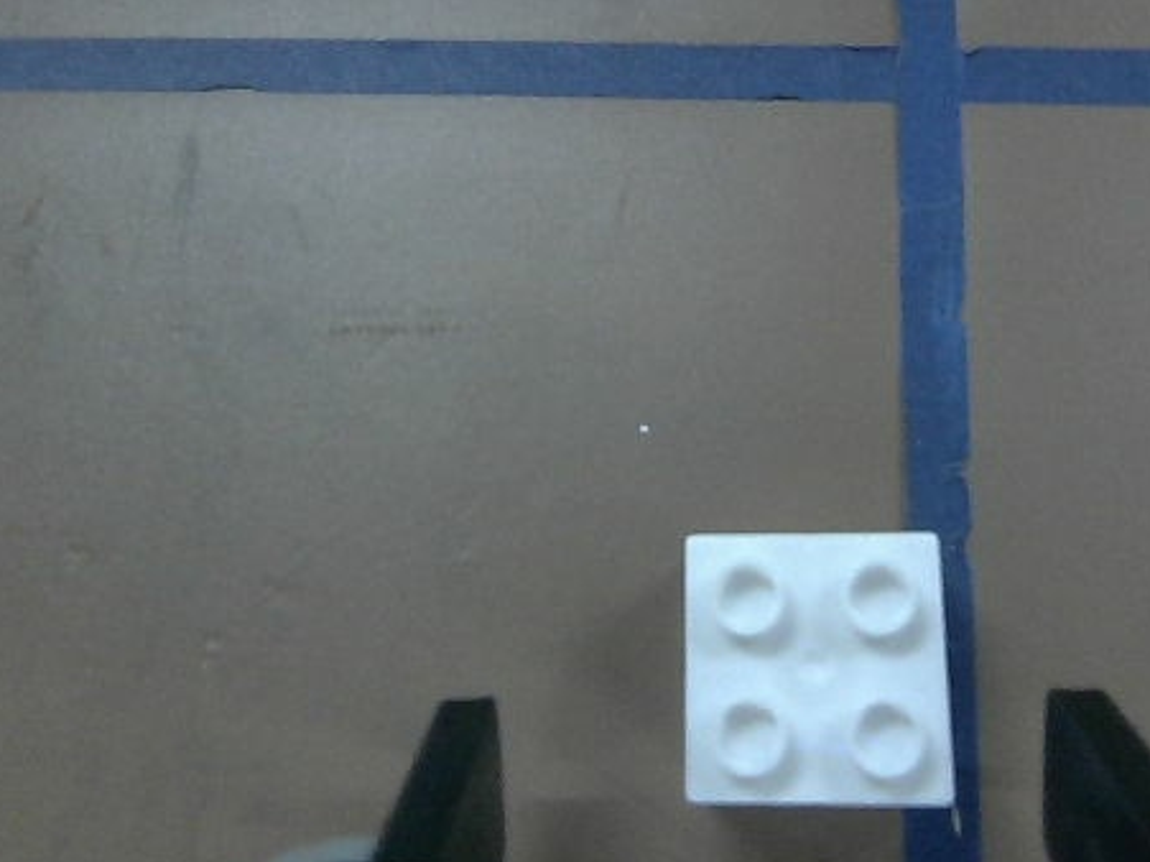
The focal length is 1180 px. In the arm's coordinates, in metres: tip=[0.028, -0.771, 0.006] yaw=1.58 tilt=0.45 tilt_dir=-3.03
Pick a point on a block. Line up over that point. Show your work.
Block: pixel (814, 628)
Where the gripper would land: (770, 756)
Gap right in the picture ≈ 0.006 m
Gap up in the picture ≈ 0.015 m
Picture right, in the arm's axes = (cos(yaw), sin(yaw)) = (cos(1.58), sin(1.58)) = (-0.009, 1.000)
Picture up, in the arm's axes = (-sin(yaw), cos(yaw)) = (-1.000, -0.009)
Move = gap right × picture right + gap up × picture up = 0.006 × (-0.009, 1.000) + 0.015 × (-1.000, -0.009) = (-0.015, 0.006) m
Goal = tip + move = (0.028, -0.771) + (-0.015, 0.006) = (0.013, -0.765) m
Distance to move = √((-0.015)² + 0.006²) = 0.016 m
Lined up before the move (within 0.02 m)? 0.016 < 0.02, so yes
